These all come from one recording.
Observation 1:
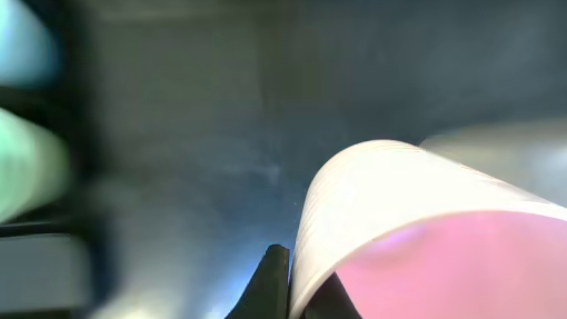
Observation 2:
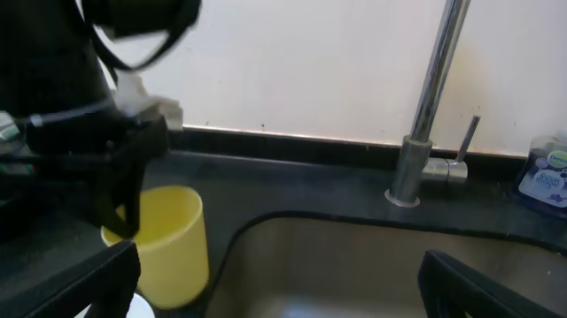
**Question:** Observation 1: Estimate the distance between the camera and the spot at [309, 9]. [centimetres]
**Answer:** around 30.8 centimetres

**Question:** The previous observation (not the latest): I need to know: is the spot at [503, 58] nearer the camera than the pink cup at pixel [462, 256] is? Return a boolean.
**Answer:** false

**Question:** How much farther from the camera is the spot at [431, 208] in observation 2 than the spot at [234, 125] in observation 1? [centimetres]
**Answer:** 9.6 centimetres

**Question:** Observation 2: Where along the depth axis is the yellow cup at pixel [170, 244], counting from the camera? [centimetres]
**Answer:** around 20.7 centimetres

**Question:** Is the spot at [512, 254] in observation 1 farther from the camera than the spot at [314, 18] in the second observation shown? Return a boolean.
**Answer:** false

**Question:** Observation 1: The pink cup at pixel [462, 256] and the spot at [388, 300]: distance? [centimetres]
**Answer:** around 3.2 centimetres

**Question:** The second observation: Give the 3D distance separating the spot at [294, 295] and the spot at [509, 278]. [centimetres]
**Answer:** around 23.2 centimetres

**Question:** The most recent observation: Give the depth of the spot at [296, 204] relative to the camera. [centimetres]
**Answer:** around 39.4 centimetres

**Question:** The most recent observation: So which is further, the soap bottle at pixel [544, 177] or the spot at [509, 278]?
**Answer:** the soap bottle at pixel [544, 177]

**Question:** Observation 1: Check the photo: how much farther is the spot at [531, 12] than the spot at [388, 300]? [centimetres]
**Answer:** around 20.0 centimetres

